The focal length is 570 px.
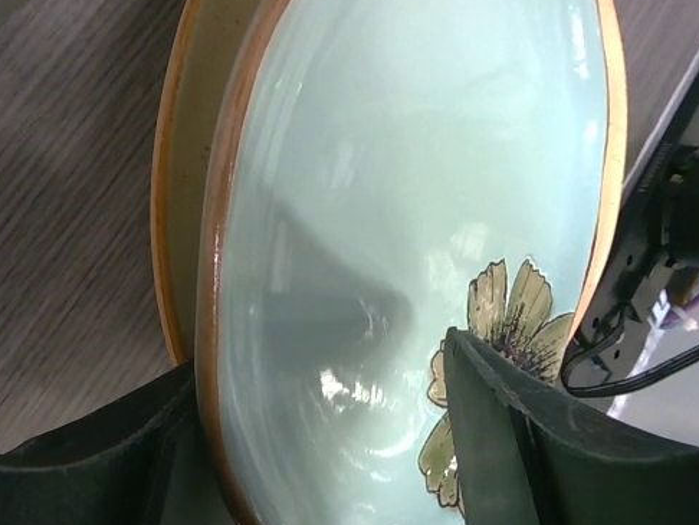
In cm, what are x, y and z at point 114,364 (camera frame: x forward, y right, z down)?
(14.9, -6.2, 2.7)

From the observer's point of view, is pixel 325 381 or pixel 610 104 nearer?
pixel 325 381

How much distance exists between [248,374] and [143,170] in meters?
0.06

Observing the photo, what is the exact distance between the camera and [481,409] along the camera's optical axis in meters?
0.11

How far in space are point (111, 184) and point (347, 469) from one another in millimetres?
96

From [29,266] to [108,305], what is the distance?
0.069 feet

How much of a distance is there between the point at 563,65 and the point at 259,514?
0.17 meters

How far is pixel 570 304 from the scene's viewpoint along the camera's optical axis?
238 millimetres

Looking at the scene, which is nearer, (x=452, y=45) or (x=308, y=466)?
(x=308, y=466)

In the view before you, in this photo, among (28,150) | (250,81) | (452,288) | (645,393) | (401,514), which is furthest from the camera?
(645,393)

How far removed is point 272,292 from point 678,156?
0.27m

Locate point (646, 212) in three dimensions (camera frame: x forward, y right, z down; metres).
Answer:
(0.300, 0.161, -0.027)

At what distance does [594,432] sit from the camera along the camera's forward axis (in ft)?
0.25

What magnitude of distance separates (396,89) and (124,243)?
82 millimetres

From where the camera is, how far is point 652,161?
1.007 ft

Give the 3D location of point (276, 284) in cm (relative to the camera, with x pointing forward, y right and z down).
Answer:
(13.0, -1.7, 0.5)

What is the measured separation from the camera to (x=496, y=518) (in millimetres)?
95

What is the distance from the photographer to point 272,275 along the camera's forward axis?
0.422 ft

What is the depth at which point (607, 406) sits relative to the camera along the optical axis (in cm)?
34.4

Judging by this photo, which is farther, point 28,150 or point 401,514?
point 401,514

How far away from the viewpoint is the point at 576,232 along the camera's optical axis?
8.99 inches

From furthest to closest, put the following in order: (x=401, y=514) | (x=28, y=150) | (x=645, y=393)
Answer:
1. (x=645, y=393)
2. (x=401, y=514)
3. (x=28, y=150)

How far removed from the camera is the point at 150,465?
0.07 metres
